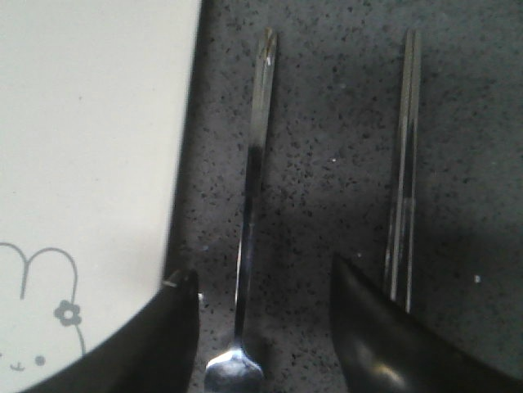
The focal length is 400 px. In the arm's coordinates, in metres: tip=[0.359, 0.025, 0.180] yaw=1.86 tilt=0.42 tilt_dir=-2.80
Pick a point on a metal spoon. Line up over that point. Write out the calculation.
Metal spoon: at (231, 372)
Going straight down, the gripper lands at: (271, 267)
Error right in the picture ≈ -0.019 m
Error up in the picture ≈ -0.046 m
Picture right, in the arm's axes = (cos(yaw), sin(yaw)) = (cos(1.86), sin(1.86)) = (-0.285, 0.958)
Picture up, in the arm's axes = (-sin(yaw), cos(yaw)) = (-0.958, -0.285)
Move = error right × picture right + error up × picture up = -0.019 × (-0.285, 0.958) + (-0.046) × (-0.958, -0.285) = (0.049, -0.005) m
New position = tip + move = (0.359, 0.025) + (0.049, -0.005) = (0.408, 0.020) m
Distance to move = √(0.049² + (-0.005)²) = 0.049 m
Lined up already (within 0.02 m)? 0.049 ≥ 0.02, so no
